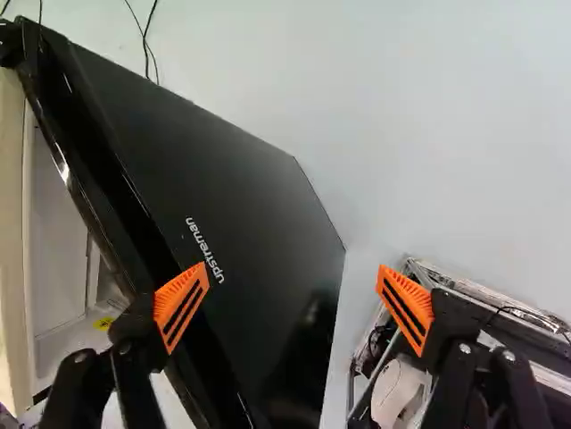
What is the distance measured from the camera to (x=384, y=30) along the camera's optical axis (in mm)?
759

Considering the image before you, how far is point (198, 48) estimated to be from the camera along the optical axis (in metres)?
0.964

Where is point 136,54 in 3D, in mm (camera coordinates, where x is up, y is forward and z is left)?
(871, 1063, 814)

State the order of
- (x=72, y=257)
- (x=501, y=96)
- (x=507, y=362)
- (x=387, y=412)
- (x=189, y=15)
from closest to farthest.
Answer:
(x=507, y=362)
(x=72, y=257)
(x=387, y=412)
(x=501, y=96)
(x=189, y=15)

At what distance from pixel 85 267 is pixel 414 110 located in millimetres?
1026

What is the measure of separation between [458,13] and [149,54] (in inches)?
52.59

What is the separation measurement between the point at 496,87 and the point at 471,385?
3.292ft

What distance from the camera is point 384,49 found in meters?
0.768

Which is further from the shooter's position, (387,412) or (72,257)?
(387,412)

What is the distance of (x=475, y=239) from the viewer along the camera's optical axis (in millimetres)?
774

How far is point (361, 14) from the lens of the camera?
2.527 feet

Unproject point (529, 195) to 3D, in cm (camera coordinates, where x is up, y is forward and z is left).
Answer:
(9.9, 71.3, -80.5)

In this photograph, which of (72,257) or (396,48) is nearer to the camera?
(72,257)

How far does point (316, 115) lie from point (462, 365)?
36.25 inches

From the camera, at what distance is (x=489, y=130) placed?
2.356 ft

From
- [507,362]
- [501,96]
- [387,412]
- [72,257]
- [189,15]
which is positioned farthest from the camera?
[189,15]

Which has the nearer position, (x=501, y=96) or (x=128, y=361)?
(x=128, y=361)

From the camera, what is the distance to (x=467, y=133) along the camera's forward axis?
737 mm

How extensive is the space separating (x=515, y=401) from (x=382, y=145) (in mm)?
862

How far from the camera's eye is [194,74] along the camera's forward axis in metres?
0.989

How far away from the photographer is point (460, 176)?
761 millimetres

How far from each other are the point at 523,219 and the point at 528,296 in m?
0.284

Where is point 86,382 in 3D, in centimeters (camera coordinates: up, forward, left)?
(-7.0, 9.1, 9.2)
